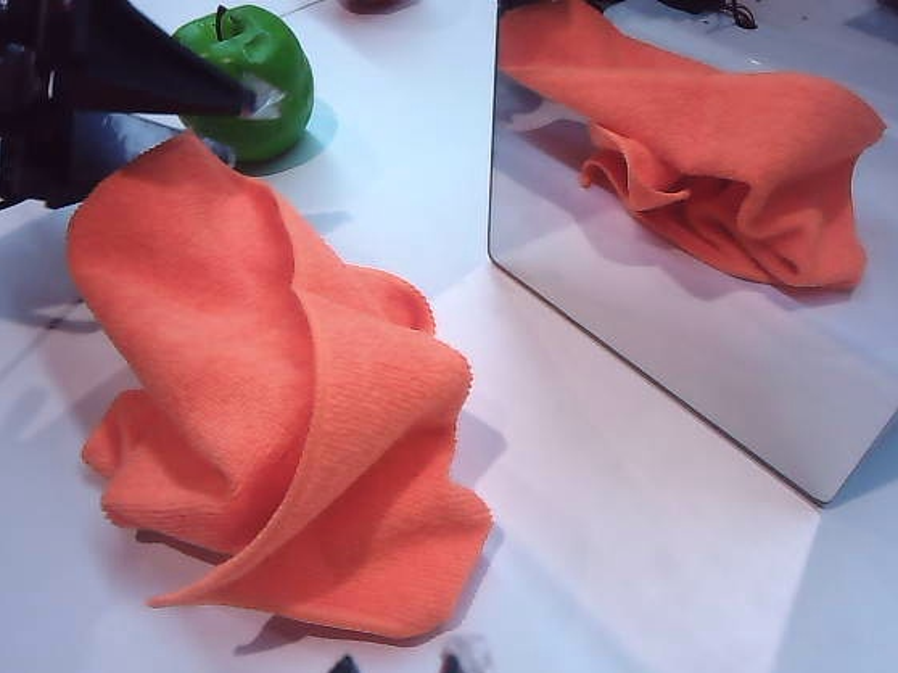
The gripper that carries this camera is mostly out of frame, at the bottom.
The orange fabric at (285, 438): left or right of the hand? Left
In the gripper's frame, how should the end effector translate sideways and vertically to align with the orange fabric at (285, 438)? Left by 0.055 metres and down by 0.059 metres
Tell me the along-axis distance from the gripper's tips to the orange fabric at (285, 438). 0.131 metres
